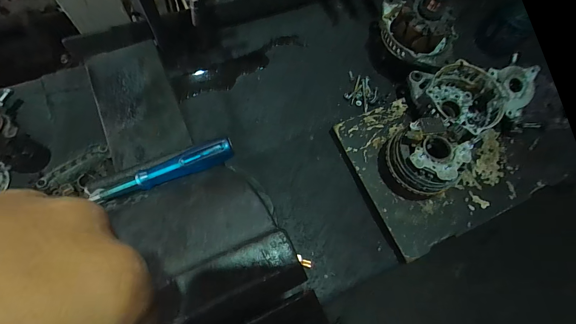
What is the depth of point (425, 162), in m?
0.45
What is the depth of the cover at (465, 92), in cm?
54.8
